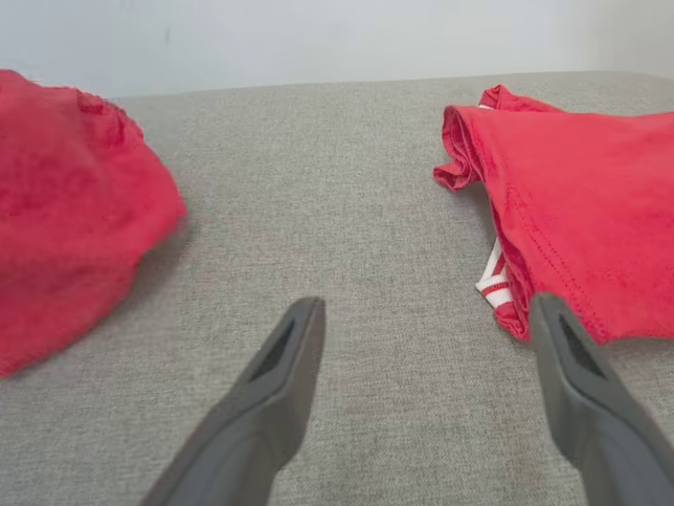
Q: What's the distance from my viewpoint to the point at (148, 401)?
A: Approx. 0.195 metres.
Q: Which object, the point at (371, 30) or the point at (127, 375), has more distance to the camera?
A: The point at (371, 30).
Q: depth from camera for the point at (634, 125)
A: Approx. 0.253 metres.
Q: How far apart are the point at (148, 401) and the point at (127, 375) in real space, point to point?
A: Approx. 0.016 metres.
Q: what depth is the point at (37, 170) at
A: Approx. 0.213 metres.
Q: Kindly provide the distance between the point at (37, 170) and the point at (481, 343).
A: Approx. 0.178 metres.
